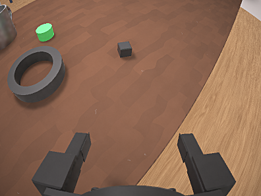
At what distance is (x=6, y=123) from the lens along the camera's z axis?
18.3 cm

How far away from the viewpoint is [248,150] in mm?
901

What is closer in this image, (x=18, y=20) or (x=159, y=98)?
(x=159, y=98)

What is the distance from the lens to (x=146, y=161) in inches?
7.20

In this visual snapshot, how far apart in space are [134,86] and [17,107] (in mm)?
196

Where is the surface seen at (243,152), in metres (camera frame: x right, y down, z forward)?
(0.873, 0.432, 0.893)

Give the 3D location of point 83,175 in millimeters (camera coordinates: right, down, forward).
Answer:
(-59, 96, 166)

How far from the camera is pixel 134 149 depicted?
19.0 cm

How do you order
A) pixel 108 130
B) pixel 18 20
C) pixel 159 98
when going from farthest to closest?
1. pixel 18 20
2. pixel 159 98
3. pixel 108 130

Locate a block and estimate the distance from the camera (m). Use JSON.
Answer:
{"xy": [124, 49], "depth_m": 0.252}

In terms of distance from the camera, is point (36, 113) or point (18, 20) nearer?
point (36, 113)

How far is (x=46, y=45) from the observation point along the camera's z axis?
10.76 inches

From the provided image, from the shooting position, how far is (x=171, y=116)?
0.218 metres

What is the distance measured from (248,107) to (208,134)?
0.580 m

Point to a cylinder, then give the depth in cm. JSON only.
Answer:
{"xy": [45, 32], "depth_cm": 26.3}

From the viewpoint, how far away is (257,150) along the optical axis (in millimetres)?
900

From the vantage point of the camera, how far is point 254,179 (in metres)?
0.780

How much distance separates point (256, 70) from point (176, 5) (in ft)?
5.679

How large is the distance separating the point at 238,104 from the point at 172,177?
88.8 centimetres
